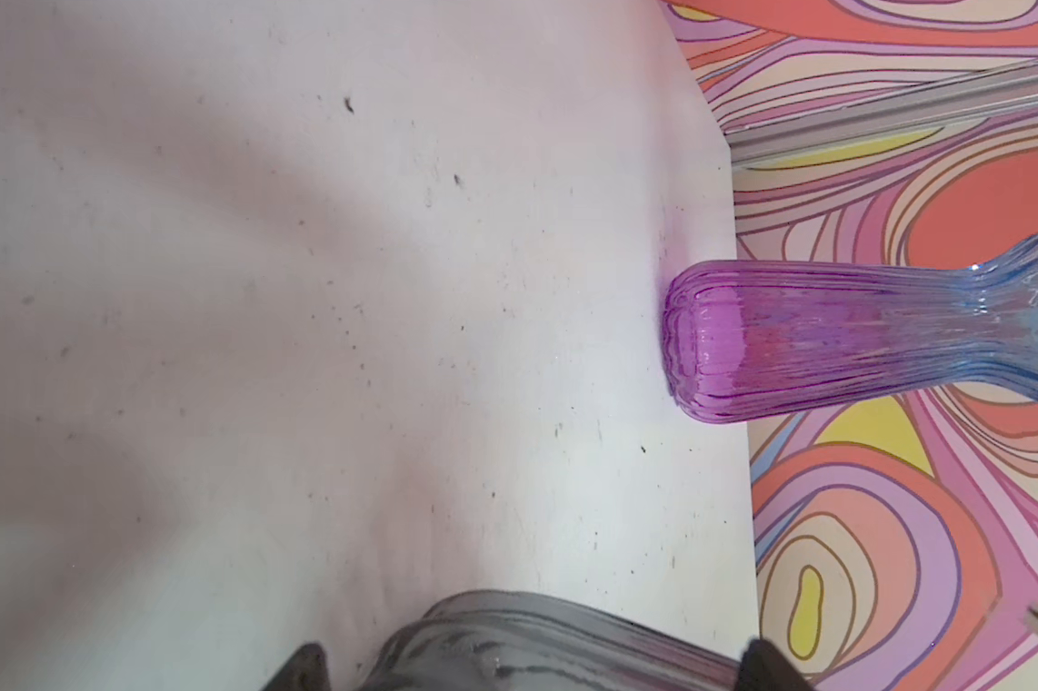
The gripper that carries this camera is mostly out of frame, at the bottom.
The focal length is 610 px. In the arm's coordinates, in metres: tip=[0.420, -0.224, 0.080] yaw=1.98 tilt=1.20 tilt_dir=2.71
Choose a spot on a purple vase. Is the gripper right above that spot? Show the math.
Purple vase: pixel (780, 336)
Spot straight below the gripper: (242, 636)
Gap right in the image: about 0.314 m
Gap up in the image: about 0.107 m
Image right, in the arm's axes = (cos(yaw), sin(yaw)) = (cos(1.98), sin(1.98)) = (-0.398, 0.917)
Image up, in the arm's axes = (-sin(yaw), cos(yaw)) = (-0.917, -0.398)
Move = gap right * image right + gap up * image up = 0.314 * (-0.398, 0.917) + 0.107 * (-0.917, -0.398) = (-0.223, 0.245) m
Goal = tip + move = (0.420, -0.224) + (-0.223, 0.245) = (0.197, 0.021) m
Distance to move = sqrt((-0.223)^2 + 0.245^2) = 0.331 m
Lined up (within 0.02 m)? 0.331 >= 0.02, so no
